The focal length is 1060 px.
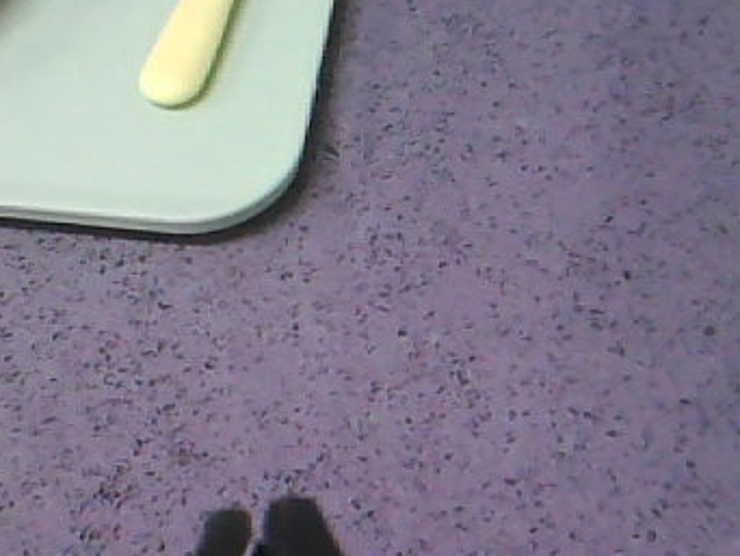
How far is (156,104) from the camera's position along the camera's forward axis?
1.164ft

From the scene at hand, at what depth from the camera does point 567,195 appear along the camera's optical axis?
1.099 feet

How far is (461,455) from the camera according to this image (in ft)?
0.927

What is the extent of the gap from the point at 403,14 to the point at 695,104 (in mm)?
103

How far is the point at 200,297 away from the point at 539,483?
109mm

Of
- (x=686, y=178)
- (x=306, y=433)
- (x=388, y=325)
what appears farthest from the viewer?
(x=686, y=178)

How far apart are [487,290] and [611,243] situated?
0.040m

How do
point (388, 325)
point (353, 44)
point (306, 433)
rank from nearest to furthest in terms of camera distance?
point (306, 433) < point (388, 325) < point (353, 44)

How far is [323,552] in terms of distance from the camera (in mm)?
100

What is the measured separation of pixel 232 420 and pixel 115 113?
12.4cm

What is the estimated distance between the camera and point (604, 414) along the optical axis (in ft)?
0.952

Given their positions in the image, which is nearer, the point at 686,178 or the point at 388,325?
the point at 388,325

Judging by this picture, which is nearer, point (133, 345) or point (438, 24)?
point (133, 345)

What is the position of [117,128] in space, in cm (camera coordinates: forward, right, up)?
(34.9, -8.4, 5.0)

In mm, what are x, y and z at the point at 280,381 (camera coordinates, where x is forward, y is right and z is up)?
(294, -25, -29)

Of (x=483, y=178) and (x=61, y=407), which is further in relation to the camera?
(x=483, y=178)

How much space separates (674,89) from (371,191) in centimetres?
10.6

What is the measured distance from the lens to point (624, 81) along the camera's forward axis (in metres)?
0.364

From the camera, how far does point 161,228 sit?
1.032ft

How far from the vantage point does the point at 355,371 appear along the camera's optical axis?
29.7cm

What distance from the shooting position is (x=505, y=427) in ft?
0.943

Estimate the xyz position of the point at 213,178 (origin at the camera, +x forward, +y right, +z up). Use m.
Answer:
(0.334, -0.050, 0.032)

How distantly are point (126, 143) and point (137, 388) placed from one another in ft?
0.303
